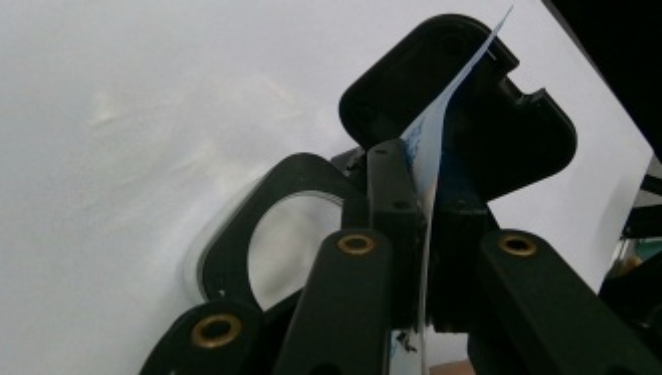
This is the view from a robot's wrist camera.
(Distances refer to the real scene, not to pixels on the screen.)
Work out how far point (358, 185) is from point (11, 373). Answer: Roughly 16.9 cm in a straight line.
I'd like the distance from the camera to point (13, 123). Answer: The depth is 21.4 cm.
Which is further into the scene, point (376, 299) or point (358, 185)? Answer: The more distant is point (358, 185).
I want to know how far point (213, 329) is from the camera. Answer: It's roughly 6.4 cm from the lens.
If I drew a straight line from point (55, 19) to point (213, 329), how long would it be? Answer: Estimated: 23.1 cm.
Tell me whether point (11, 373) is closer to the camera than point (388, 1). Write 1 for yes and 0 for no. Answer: 1
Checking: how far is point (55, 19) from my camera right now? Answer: Around 22.8 cm.
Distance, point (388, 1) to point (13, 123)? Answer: Looks like 24.6 cm.
